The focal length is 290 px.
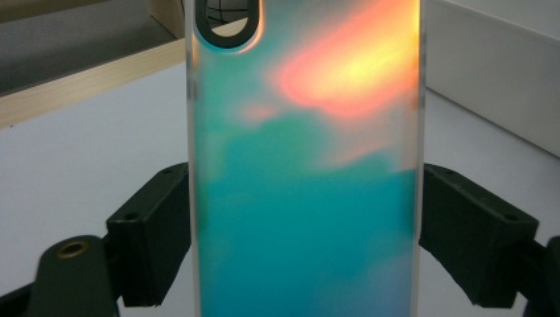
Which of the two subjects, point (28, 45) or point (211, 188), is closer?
point (211, 188)

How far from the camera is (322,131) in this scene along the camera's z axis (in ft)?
0.244

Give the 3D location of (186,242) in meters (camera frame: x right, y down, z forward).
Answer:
(-0.028, 0.025, 0.086)

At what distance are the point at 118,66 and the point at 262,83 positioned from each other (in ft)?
1.303

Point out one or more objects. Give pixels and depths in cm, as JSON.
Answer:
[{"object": "phone case", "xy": [307, 164], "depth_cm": 7.5}]

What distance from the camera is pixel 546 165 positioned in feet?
0.878

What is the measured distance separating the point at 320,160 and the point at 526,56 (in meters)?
0.278

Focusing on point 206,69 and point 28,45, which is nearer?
point 206,69

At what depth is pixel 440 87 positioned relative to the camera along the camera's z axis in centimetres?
32.0

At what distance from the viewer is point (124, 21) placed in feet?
6.154

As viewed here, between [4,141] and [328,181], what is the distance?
13.02 inches

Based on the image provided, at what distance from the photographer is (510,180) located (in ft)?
0.844

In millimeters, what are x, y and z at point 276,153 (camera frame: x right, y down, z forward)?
(-1, -1, 75)

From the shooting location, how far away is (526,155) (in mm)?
276

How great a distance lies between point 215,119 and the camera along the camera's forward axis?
7.5 cm

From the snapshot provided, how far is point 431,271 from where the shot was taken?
203 mm

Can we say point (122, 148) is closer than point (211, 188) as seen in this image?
No
